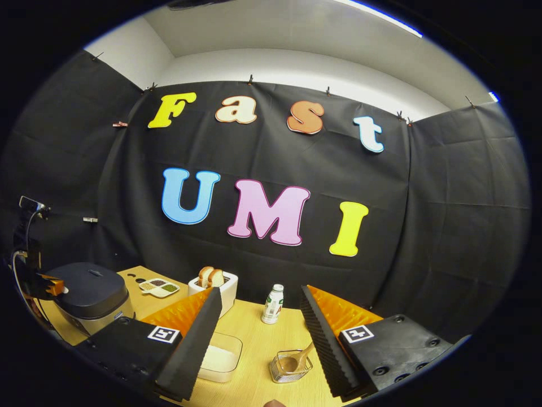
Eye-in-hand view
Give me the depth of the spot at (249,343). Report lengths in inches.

15.6 inches

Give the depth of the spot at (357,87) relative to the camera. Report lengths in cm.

109.7 centimeters

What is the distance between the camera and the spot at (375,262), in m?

0.824 meters

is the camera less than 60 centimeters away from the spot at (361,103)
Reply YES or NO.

NO

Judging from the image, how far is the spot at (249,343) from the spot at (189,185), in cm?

82.7 centimeters

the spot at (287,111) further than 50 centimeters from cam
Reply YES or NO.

YES

